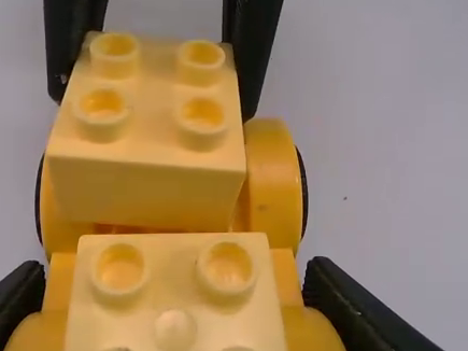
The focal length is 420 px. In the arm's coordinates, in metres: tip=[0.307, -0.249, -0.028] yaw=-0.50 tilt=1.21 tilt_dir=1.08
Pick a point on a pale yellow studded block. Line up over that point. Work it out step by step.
Pale yellow studded block: pixel (173, 336)
Where the gripper would land: (179, 283)
Offset right in the image ≈ 0.000 m
Offset up in the image ≈ -0.021 m
Image right, in the arm's axes = (cos(yaw), sin(yaw)) = (cos(-0.50), sin(-0.50)) = (0.878, -0.479)
Image up, in the arm's axes = (-sin(yaw), cos(yaw)) = (0.479, 0.878)
Move = offset right * image right + offset up * image up = 0.000 * (0.878, -0.479) + (-0.021) * (0.479, 0.878) = (-0.010, -0.018) m
Goal = tip + move = (0.307, -0.249) + (-0.010, -0.018) = (0.297, -0.267) m
Length of the move = sqrt((-0.010)^2 + (-0.018)^2) = 0.021 m
Lined up before the move (within 0.02 m)? 0.021 >= 0.02, so no
